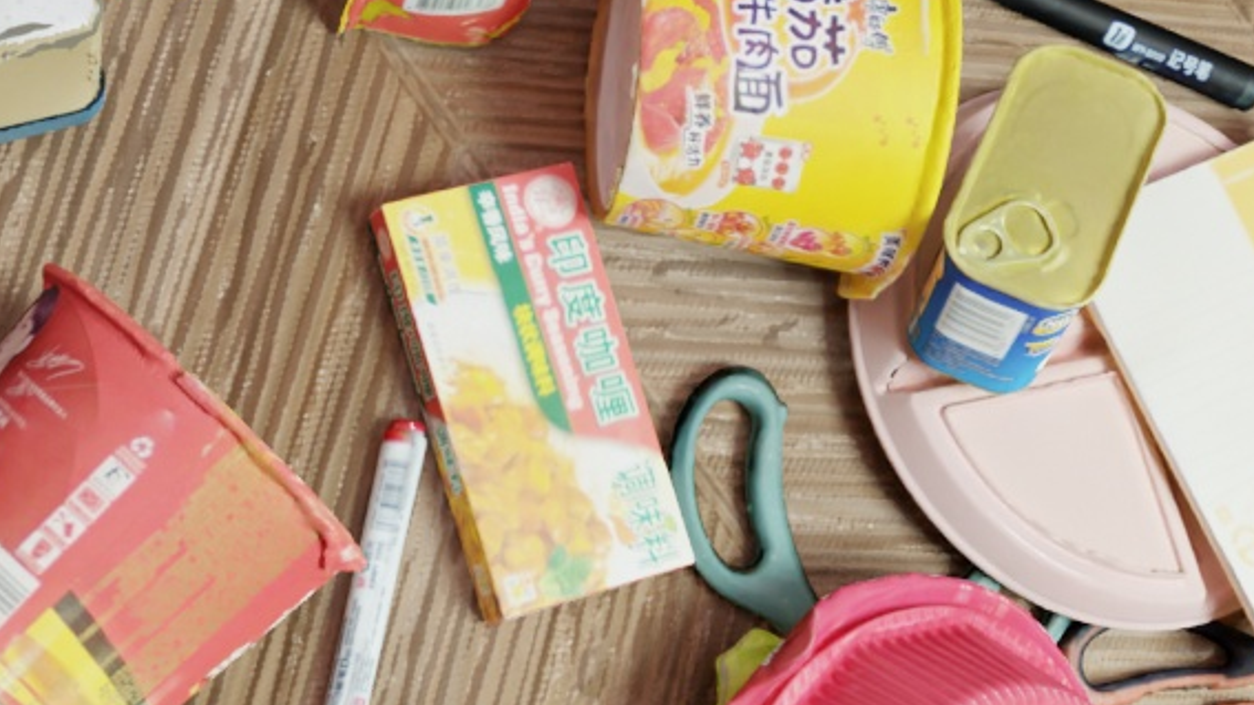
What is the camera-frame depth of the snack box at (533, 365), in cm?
73.8
